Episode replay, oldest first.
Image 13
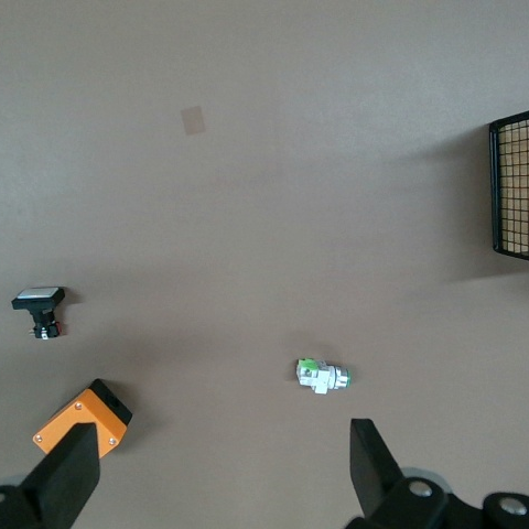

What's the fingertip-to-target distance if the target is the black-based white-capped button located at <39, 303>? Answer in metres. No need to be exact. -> Close to 0.41 m.
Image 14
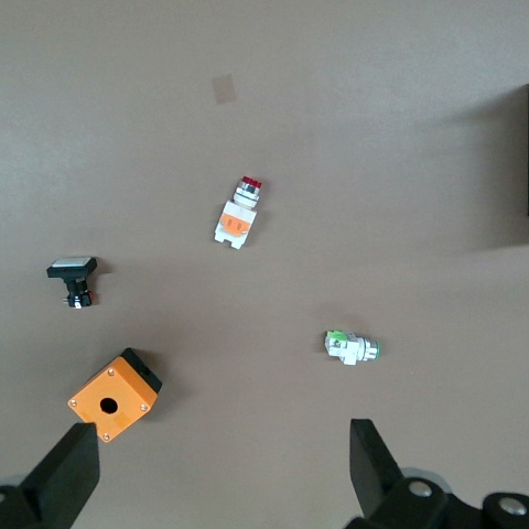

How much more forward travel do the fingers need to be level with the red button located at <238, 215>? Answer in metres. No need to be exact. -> About 0.34 m.
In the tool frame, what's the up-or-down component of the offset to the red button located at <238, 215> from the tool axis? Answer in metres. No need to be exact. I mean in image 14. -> Nudge it 0.09 m up.
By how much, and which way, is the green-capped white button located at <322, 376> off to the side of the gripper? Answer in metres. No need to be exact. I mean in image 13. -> Roughly 0.09 m to the right for the green-capped white button located at <322, 376>.
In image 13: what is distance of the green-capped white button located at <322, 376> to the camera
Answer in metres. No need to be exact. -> 0.52 m, roughly.
